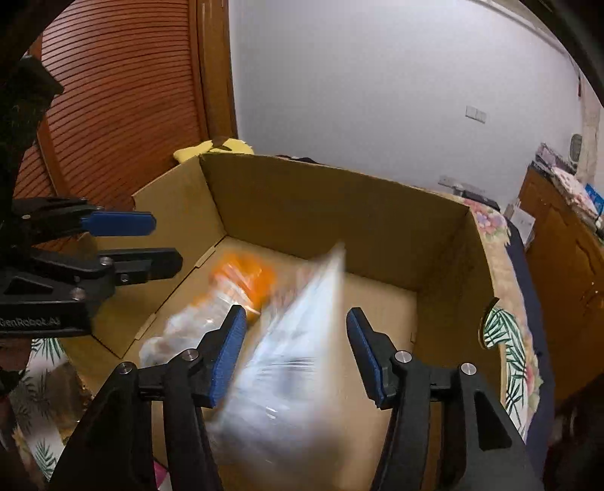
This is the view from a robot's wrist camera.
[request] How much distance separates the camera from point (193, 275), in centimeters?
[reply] 27.5 cm.
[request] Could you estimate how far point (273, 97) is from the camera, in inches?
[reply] 64.1 in.
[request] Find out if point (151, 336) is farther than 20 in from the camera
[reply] No.
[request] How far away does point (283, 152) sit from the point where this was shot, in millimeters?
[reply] 1973 mm.
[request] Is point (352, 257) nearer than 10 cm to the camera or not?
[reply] No.
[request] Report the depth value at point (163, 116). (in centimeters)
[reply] 69.8 cm.
